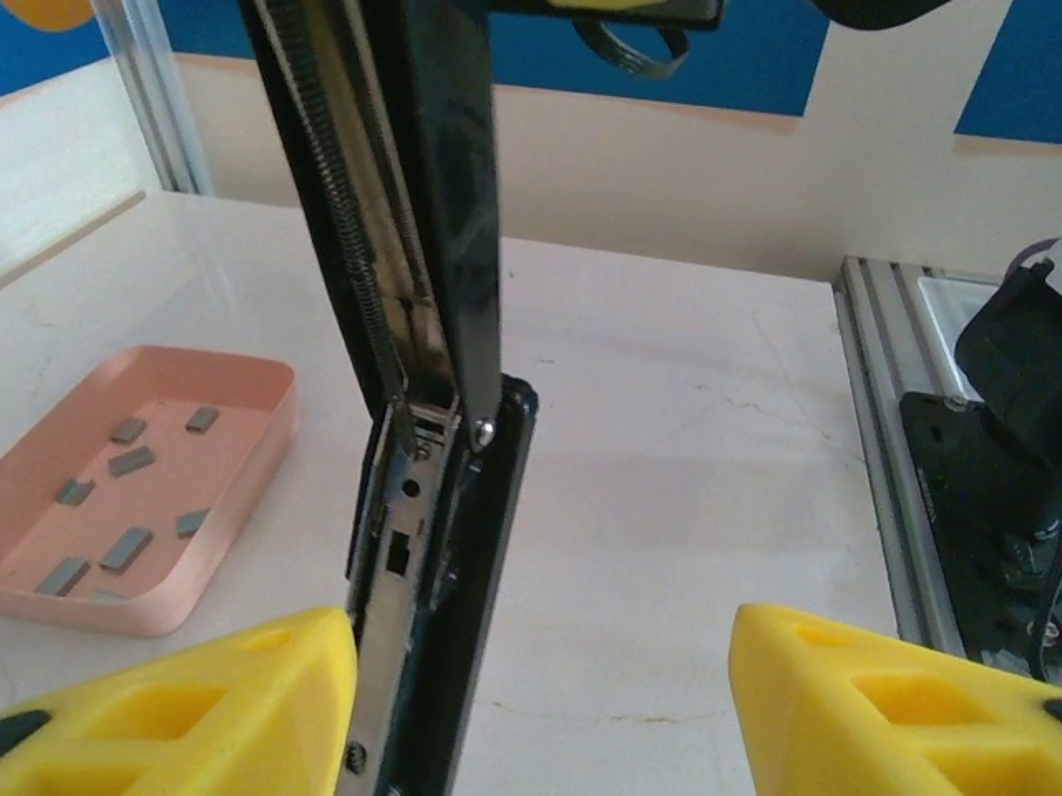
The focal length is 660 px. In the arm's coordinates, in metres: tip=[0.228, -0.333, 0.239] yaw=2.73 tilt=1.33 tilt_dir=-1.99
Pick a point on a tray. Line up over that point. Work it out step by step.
Tray: pixel (216, 468)
Where the gripper would land: below the image
Gap right in the image ~ -0.199 m
Gap up in the image ~ 0.237 m
Image right, in the arm's axes = (cos(yaw), sin(yaw)) = (cos(2.73), sin(2.73)) = (-0.916, 0.400)
Image up, in the arm's axes = (-sin(yaw), cos(yaw)) = (-0.400, -0.916)
Move = gap right * image right + gap up * image up = -0.199 * (-0.916, 0.400) + 0.237 * (-0.400, -0.916) = (0.087, -0.297) m
Target = tip + move = (0.228, -0.333) + (0.087, -0.297) = (0.315, -0.630) m
Distance to move = sqrt(0.087**2 + (-0.297)**2) = 0.309 m
Already lined up (within 0.02 m)? 0.309 >= 0.02, so no
